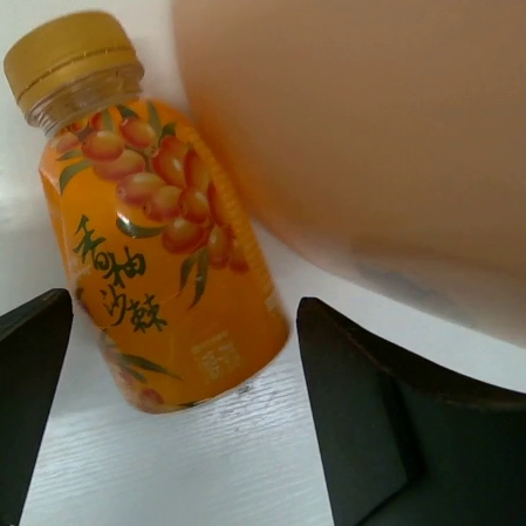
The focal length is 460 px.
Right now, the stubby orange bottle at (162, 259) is 0.03 meters from the gripper tips.
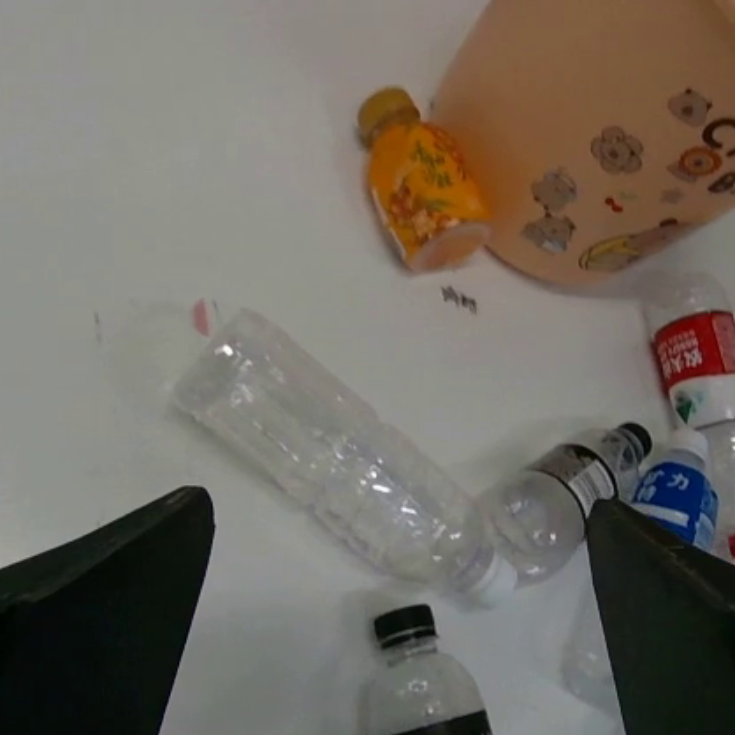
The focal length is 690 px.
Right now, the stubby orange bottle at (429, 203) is 0.31 meters from the gripper tips.
